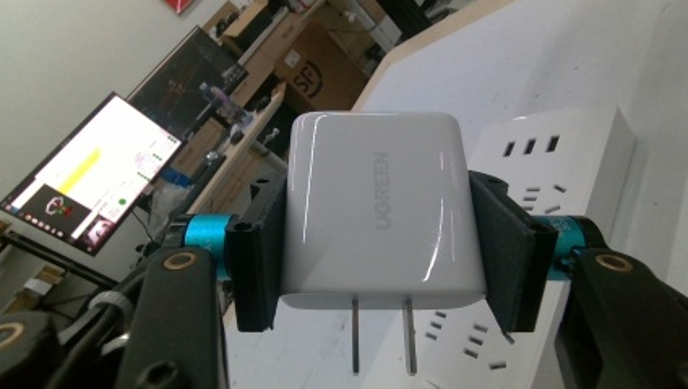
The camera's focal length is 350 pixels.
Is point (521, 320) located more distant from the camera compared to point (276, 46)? no
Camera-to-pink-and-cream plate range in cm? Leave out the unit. not in the image
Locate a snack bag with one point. can't see any snack bag
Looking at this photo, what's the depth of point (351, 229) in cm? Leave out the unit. 9.4
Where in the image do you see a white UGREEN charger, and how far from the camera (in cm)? (377, 211), 9.5 cm
